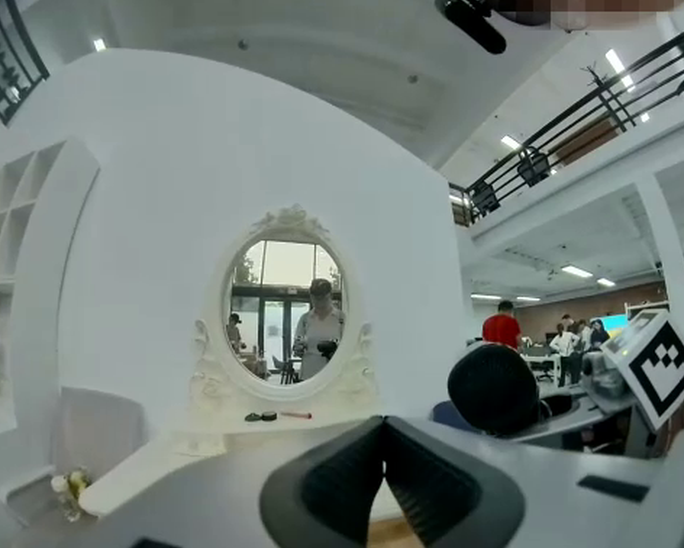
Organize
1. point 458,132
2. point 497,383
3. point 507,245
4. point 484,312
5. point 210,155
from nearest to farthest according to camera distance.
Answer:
point 497,383 < point 210,155 < point 507,245 < point 458,132 < point 484,312

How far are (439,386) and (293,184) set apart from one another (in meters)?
1.048

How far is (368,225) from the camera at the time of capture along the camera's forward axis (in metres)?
0.916

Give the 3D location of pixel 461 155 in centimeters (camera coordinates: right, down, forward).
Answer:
(265.2, -285.7, 442.2)

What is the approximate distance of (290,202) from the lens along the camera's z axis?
85.9 cm

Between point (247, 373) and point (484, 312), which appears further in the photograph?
point (484, 312)

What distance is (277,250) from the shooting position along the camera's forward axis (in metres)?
0.821

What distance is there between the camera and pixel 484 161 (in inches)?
172.82

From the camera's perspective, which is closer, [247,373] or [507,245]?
[247,373]

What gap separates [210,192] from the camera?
80.6cm

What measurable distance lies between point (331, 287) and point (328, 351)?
234mm

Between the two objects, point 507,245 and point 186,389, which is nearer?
point 186,389

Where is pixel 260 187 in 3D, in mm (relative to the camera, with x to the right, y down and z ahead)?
(-325, -341, 849)

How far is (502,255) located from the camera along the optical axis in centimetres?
314.1

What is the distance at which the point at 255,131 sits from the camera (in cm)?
92.7

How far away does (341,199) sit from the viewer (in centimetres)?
91.8

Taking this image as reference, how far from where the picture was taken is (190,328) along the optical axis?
0.666 m

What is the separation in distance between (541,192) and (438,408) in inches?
105.33

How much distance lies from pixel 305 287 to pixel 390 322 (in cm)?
35.3

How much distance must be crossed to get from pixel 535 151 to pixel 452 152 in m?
2.029

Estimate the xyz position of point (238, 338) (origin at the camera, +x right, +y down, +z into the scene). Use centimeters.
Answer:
(-36.0, 21.1, 71.2)

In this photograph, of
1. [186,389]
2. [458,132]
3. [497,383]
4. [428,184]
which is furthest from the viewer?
[458,132]

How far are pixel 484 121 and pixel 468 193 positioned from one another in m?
1.448
